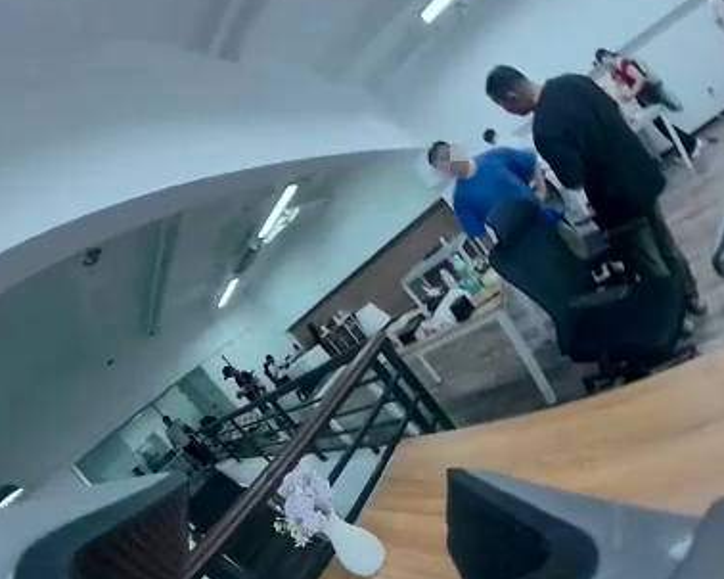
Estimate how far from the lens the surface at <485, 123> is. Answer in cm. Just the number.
382
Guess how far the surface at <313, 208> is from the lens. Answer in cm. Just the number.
541
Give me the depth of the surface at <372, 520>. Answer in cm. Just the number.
68
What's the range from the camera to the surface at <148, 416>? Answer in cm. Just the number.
401
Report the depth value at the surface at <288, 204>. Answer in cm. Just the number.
458
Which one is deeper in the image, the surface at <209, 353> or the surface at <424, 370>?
surface at <209, 353>
